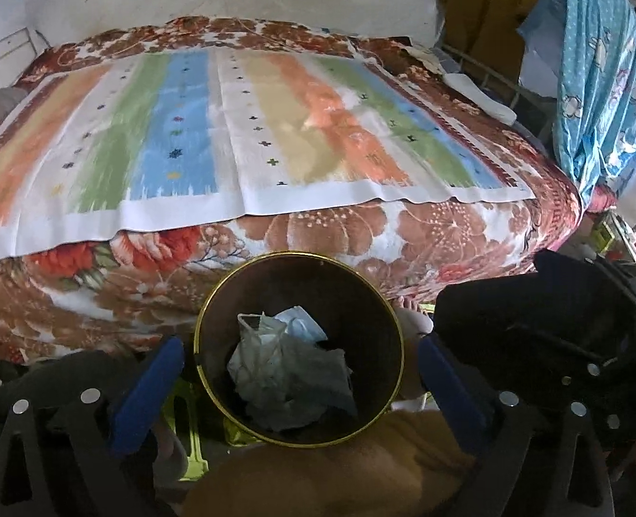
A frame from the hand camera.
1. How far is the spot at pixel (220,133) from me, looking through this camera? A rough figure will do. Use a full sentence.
The spot at pixel (220,133) has a depth from the camera of 430 millimetres.
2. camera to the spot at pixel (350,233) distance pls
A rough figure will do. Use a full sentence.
The camera sees the spot at pixel (350,233) at a depth of 394 millimetres.
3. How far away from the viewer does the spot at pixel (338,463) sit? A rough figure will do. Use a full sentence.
The spot at pixel (338,463) appears at a camera distance of 275 millimetres.
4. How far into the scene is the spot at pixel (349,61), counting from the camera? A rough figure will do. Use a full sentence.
The range from the camera to the spot at pixel (349,61) is 963 millimetres.
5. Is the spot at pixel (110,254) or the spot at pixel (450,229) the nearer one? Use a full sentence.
The nearer to the camera, of the spot at pixel (110,254) and the spot at pixel (450,229), is the spot at pixel (110,254).
